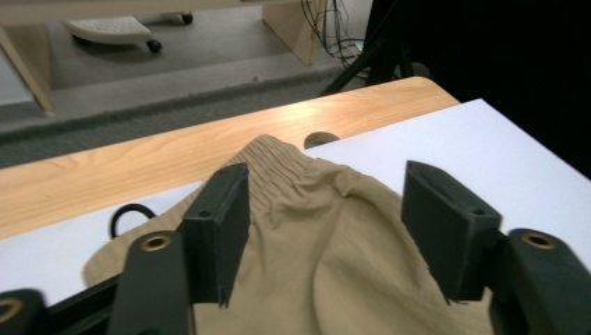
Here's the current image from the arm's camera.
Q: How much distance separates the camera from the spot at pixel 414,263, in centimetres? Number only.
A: 22.4
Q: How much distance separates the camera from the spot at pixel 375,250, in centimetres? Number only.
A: 23.5
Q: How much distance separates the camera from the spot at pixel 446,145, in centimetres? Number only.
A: 35.4
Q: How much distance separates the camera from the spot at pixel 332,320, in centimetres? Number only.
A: 19.7
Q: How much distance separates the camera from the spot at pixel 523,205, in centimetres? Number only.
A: 30.7
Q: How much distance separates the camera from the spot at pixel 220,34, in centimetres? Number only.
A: 168.1
